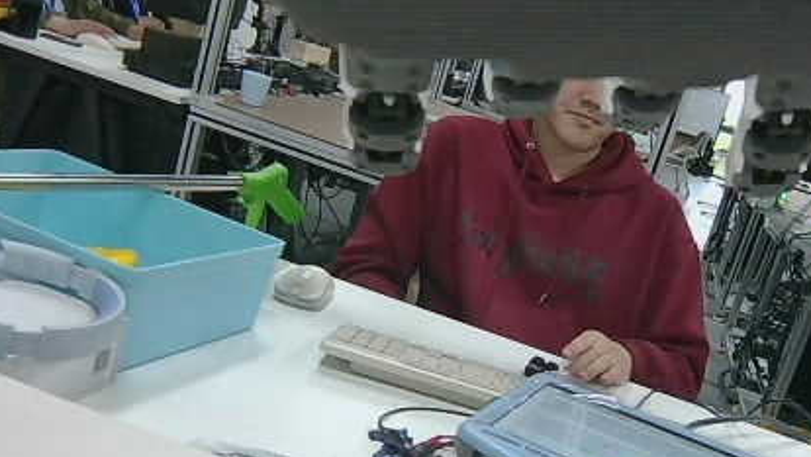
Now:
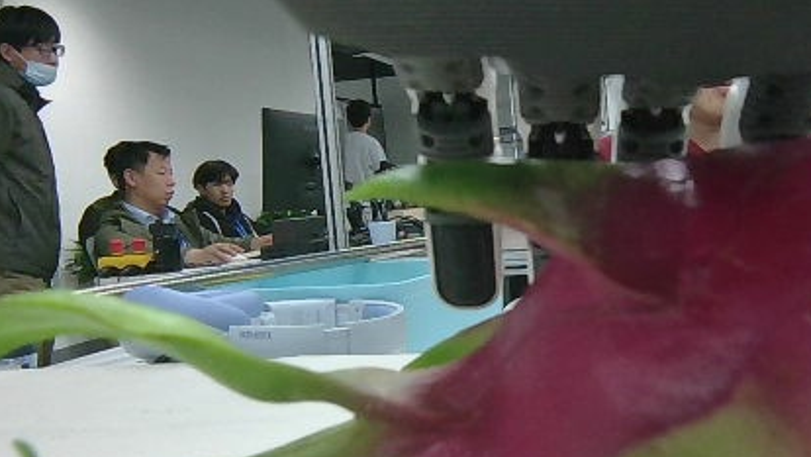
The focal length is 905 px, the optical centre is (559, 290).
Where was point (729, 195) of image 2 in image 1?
out of view
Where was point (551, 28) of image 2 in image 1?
on the gripper
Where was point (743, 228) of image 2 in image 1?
out of view
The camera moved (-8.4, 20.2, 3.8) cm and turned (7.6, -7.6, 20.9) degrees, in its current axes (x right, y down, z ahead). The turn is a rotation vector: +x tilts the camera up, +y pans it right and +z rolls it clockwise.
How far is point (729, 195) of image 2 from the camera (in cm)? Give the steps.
Same point in image 1: out of view, so can't triangulate
Depth: about 11.9 cm
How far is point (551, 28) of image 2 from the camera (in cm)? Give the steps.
Same point in image 1: it moves with the camera, so can't triangulate
Depth: about 9.5 cm
